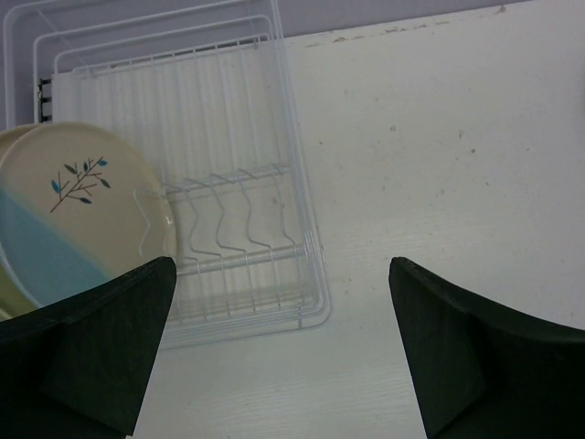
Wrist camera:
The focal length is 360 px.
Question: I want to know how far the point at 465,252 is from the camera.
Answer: around 44.1 centimetres

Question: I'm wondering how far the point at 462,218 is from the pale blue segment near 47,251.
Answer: around 44.5 centimetres

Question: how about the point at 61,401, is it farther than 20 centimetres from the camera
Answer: no

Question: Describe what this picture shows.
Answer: A wrist camera looks down past two dark gripper fingers at a white surface with a wire dish rack on the left holding a cream and blue plate with a sprig design.

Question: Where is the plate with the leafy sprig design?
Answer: It is in the white wire rack.

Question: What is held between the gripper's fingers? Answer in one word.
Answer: Nothing

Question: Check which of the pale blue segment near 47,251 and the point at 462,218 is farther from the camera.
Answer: the point at 462,218

